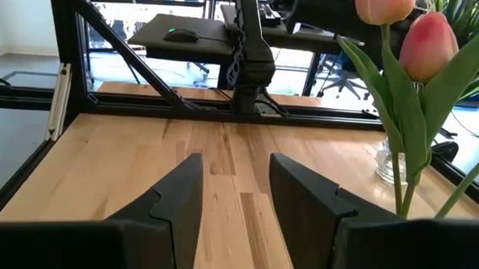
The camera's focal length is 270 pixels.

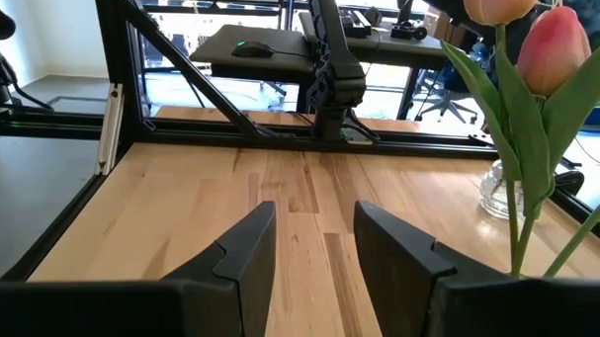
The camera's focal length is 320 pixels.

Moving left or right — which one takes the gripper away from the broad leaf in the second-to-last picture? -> left
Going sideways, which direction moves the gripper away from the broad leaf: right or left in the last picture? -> left
